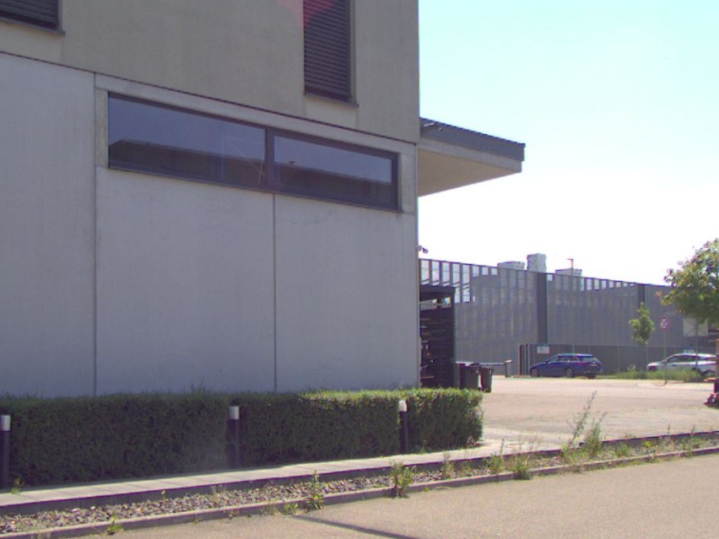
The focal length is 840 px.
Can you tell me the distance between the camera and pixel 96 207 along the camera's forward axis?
33.5ft

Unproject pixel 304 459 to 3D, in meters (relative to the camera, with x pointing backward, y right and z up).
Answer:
(-10.48, -0.69, -2.30)

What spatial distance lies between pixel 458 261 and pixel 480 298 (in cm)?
376

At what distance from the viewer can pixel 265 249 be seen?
1203 centimetres

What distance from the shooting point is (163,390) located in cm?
986

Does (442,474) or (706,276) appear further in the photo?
(706,276)

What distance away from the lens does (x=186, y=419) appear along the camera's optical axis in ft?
31.0

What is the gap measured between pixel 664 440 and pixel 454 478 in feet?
18.5

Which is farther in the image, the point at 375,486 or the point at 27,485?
the point at 375,486

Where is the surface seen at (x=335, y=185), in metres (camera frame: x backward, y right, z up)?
(-15.48, -0.49, 1.44)

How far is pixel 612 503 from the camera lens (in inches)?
352

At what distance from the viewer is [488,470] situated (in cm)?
1101

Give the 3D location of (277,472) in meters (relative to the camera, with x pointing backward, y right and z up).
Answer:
(-9.18, -0.90, -2.17)

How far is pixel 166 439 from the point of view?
9.27m

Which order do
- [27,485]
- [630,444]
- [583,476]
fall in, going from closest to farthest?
[27,485], [583,476], [630,444]

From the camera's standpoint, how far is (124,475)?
8787 mm

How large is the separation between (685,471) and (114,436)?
24.3ft

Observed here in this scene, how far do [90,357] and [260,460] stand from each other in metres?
2.45

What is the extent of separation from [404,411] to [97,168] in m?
5.32

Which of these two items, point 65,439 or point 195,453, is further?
point 195,453

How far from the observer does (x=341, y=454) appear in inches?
437

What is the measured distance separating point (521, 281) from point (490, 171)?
6128 centimetres

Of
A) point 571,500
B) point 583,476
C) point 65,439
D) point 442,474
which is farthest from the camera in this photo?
point 583,476
